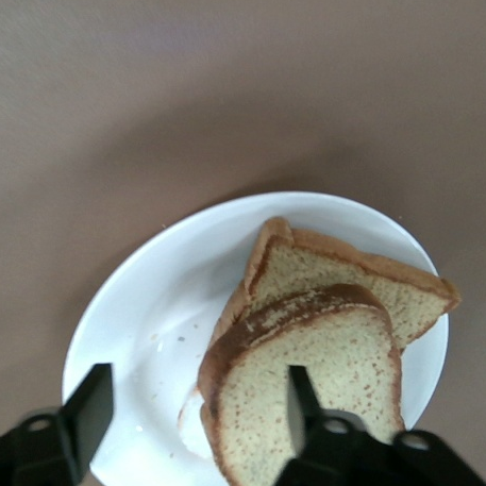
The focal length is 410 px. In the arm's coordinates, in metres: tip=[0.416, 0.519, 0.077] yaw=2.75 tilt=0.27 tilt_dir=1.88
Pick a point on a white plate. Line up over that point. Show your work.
White plate: at (152, 308)
Where the gripper would land: (187, 300)
Gap right in the picture ≈ -0.019 m
Gap up in the picture ≈ 0.001 m
Picture right, in the arm's axes = (cos(yaw), sin(yaw)) = (cos(2.75), sin(2.75)) = (-0.924, 0.382)
Picture up, in the arm's axes = (-sin(yaw), cos(yaw)) = (-0.382, -0.924)
Move = gap right * picture right + gap up * picture up = -0.019 * (-0.924, 0.382) + 0.001 * (-0.382, -0.924) = (0.017, -0.008) m
Goal = tip + move = (0.416, 0.519) + (0.017, -0.008) = (0.433, 0.511) m
Length of the move = sqrt(0.017^2 + (-0.008)^2) = 0.019 m
Lined up to begin with (within 0.02 m)? 0.019 < 0.02, so yes
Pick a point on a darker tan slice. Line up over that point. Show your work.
Darker tan slice: at (355, 282)
Where the gripper would land: (187, 300)
Gap right in the picture ≈ 0.084 m
Gap up in the picture ≈ 0.019 m
Picture right, in the arm's axes = (cos(yaw), sin(yaw)) = (cos(2.75), sin(2.75)) = (-0.924, 0.382)
Picture up, in the arm's axes = (-sin(yaw), cos(yaw)) = (-0.382, -0.924)
Move = gap right * picture right + gap up * picture up = 0.084 * (-0.924, 0.382) + 0.019 * (-0.382, -0.924) = (-0.085, 0.015) m
Goal = tip + move = (0.416, 0.519) + (-0.085, 0.015) = (0.331, 0.534) m
Length of the move = sqrt((-0.085)^2 + 0.015^2) = 0.086 m
Lined up to begin with (within 0.02 m)? 0.086 >= 0.02, so no
